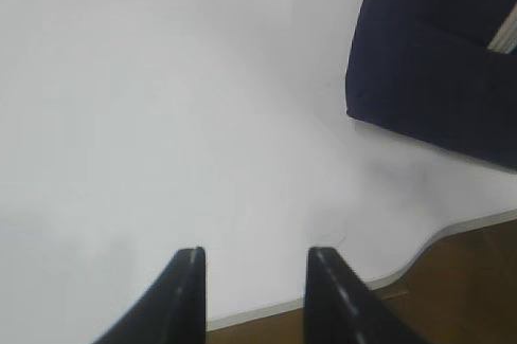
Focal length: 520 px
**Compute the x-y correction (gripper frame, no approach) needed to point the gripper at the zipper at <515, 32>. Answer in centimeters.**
Right: 15.6 centimetres, then up: 2.8 centimetres.

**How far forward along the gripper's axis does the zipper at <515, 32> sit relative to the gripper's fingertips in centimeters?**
21.8 centimetres.

